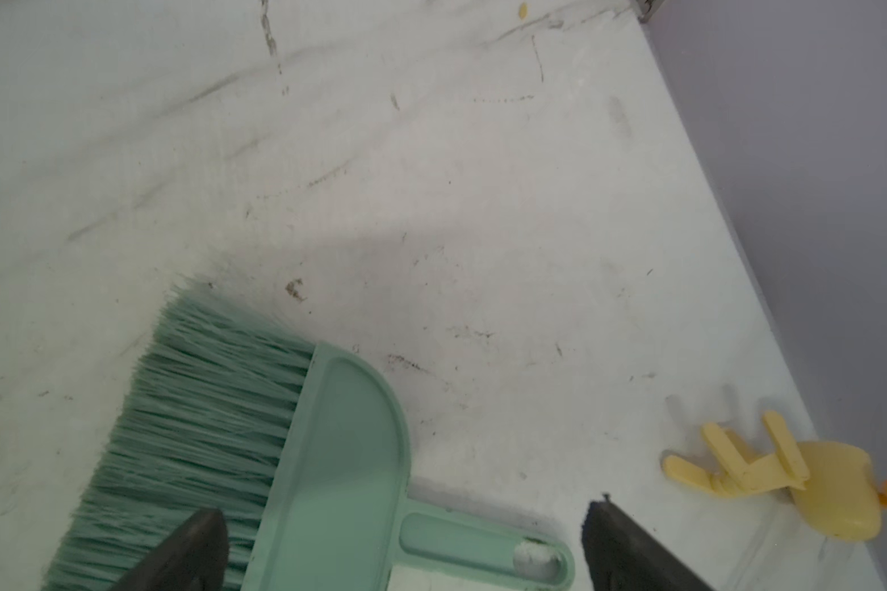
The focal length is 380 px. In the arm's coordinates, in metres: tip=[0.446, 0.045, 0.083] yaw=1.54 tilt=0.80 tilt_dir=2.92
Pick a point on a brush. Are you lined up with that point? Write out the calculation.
Brush: pixel (335, 477)
Going straight down, the gripper lands at: (366, 489)
Offset right in the image ≈ -0.012 m
Offset up in the image ≈ 0.005 m
Image right, in the arm's axes = (cos(yaw), sin(yaw)) = (cos(1.54), sin(1.54)) = (0.031, 1.000)
Image up, in the arm's axes = (-sin(yaw), cos(yaw)) = (-1.000, 0.031)
Move = offset right × image right + offset up × image up = -0.012 × (0.031, 1.000) + 0.005 × (-1.000, 0.031) = (-0.005, -0.012) m
Target = tip + move = (0.446, 0.045) + (-0.005, -0.012) = (0.441, 0.033) m
Distance to move = √((-0.005)² + (-0.012)²) = 0.013 m
Lined up (within 0.02 m)? 0.013 < 0.02, so yes
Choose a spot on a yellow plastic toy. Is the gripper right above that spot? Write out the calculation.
Yellow plastic toy: pixel (831, 494)
Going straight down, the gripper lands at: (366, 489)
Offset right in the image ≈ 0.218 m
Offset up in the image ≈ -0.006 m
Image right, in the arm's axes = (cos(yaw), sin(yaw)) = (cos(1.54), sin(1.54)) = (0.031, 1.000)
Image up, in the arm's axes = (-sin(yaw), cos(yaw)) = (-1.000, 0.031)
Move = offset right × image right + offset up × image up = 0.218 × (0.031, 1.000) + (-0.006) × (-1.000, 0.031) = (0.013, 0.218) m
Target = tip + move = (0.446, 0.045) + (0.013, 0.218) = (0.459, 0.263) m
Distance to move = √(0.013² + 0.218²) = 0.218 m
Lined up (within 0.02 m)? 0.218 ≥ 0.02, so no
